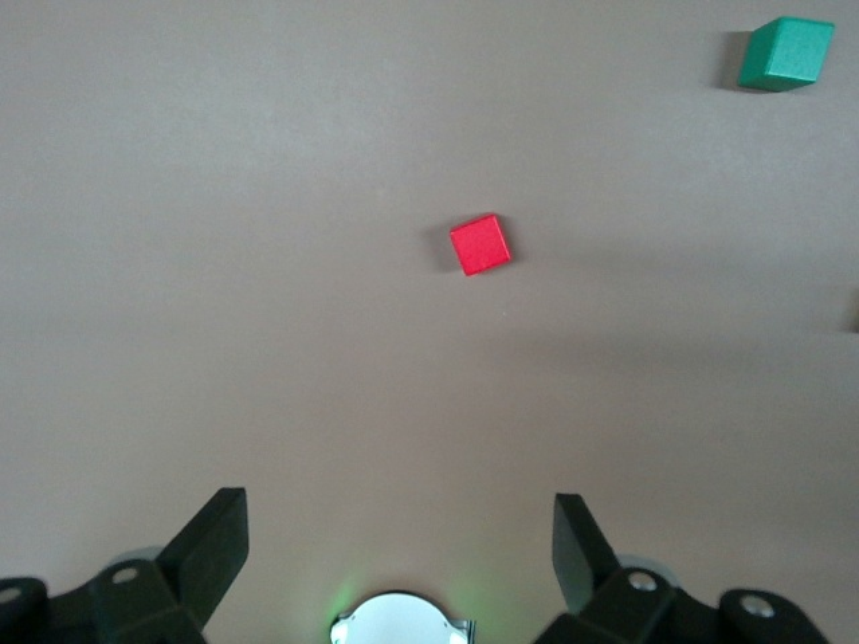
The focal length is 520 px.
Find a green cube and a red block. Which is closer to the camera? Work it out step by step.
Green cube: at (785, 54), depth: about 46.8 cm
Red block: at (481, 248), depth: about 53.0 cm
Comparison: 46.8 < 53.0
Closer to the camera: green cube
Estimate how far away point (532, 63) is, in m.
0.525
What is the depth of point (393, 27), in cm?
52.3
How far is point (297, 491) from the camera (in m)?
0.671
